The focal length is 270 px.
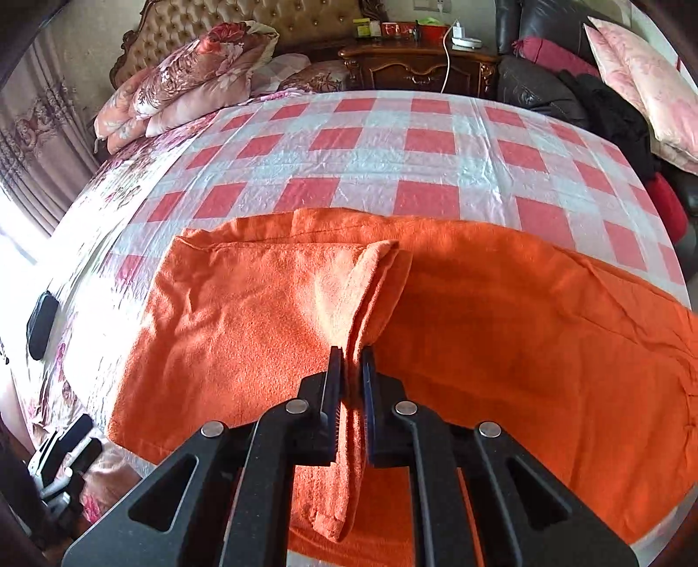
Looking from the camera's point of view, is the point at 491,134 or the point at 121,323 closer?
the point at 121,323

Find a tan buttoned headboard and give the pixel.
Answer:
[296, 19]

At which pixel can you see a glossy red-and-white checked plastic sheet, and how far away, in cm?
(384, 144), 27.9 cm

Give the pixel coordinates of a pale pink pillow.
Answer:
[645, 83]

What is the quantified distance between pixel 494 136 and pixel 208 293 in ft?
1.188

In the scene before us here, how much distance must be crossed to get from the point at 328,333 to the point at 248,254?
0.320ft

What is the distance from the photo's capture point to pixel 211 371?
153 millimetres

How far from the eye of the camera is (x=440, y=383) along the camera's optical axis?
0.453 ft

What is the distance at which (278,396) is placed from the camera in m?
0.135

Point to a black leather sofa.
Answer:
(536, 83)

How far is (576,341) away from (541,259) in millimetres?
60

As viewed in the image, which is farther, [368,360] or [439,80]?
[439,80]

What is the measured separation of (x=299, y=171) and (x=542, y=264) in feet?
0.828

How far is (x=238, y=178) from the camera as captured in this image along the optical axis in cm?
29.5

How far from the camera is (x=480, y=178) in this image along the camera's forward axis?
9.15 inches

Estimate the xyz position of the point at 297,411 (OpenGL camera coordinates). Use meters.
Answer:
(-0.016, -0.035, -0.072)

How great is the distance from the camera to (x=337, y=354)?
112mm

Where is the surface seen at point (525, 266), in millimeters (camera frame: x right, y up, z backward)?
(114, 15, -149)

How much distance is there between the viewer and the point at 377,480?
117mm

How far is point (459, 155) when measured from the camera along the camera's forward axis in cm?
25.3

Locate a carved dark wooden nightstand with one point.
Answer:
(418, 65)

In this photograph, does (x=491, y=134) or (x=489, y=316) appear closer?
(x=489, y=316)
